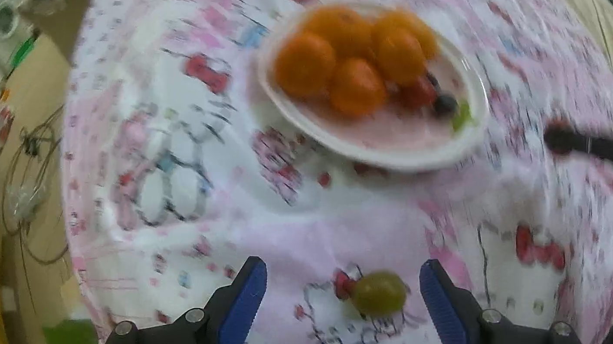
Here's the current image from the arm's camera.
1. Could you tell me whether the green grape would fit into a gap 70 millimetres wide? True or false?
true
